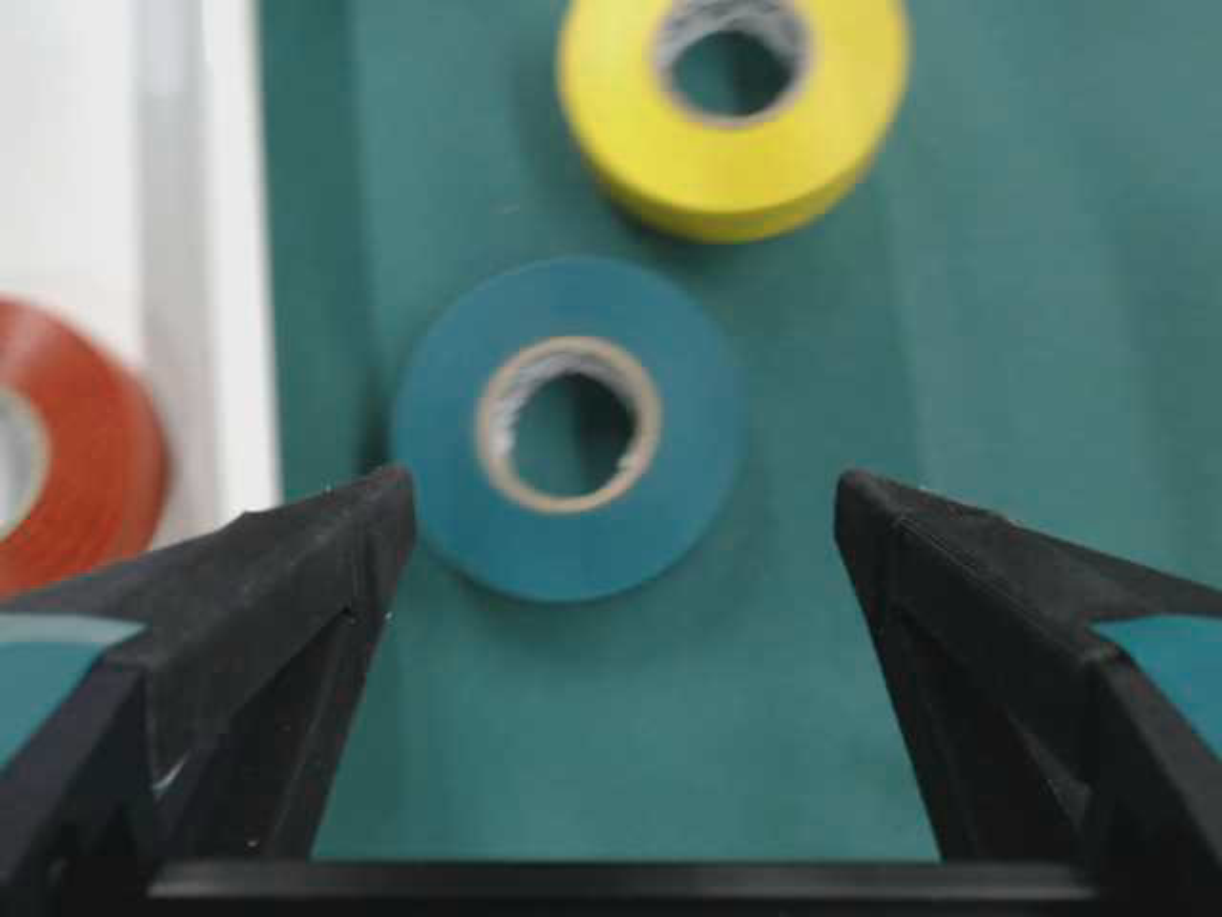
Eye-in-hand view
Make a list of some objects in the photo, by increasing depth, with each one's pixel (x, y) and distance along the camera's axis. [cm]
1. blue tape roll: [506, 545]; 24.7 cm
2. red tape roll: [100, 497]; 25.3 cm
3. yellow tape roll: [688, 172]; 26.0 cm
4. white tray: [132, 172]; 28.9 cm

